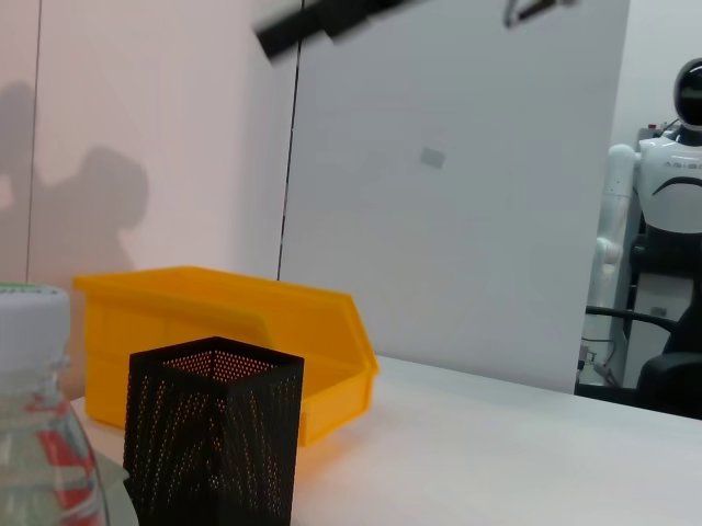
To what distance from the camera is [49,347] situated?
0.576 ft

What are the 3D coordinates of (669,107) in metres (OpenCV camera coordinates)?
(1.134, -0.550, 2.347)

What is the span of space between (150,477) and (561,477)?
32.8 cm

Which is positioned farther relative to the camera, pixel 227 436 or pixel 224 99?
pixel 224 99

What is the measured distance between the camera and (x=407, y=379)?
0.762 m

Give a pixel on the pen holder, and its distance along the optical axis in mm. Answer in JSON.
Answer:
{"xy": [214, 439], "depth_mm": 340}

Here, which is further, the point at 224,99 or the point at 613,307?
the point at 613,307

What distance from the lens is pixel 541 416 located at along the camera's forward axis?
2.217ft

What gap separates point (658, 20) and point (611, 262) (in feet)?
2.914

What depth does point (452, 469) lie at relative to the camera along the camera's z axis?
526 millimetres

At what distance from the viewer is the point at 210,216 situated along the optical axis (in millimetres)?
769

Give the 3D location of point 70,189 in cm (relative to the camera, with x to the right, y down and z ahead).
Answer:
(-23.8, -6.7, 58.8)

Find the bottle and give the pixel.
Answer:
(38, 439)

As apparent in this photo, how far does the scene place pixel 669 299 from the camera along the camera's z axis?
90.95 inches

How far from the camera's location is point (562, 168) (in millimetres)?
772

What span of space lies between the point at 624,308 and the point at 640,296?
2.63 inches

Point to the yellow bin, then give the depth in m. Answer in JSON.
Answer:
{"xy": [221, 322], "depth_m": 0.467}

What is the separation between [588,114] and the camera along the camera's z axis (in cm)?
75.6

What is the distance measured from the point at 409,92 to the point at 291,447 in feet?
1.797

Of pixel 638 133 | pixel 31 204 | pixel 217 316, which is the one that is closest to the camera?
pixel 217 316
